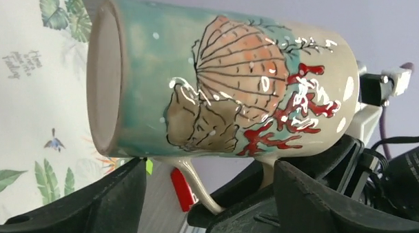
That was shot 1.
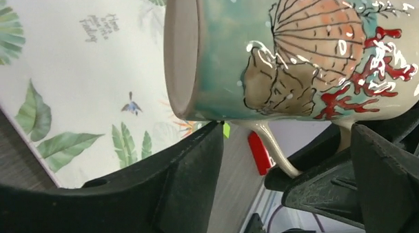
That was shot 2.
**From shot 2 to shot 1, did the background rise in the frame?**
No.

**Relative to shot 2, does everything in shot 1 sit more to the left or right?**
Left.

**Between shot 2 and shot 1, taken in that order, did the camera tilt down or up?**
Up.

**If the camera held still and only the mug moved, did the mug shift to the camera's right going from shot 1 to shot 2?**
Yes.

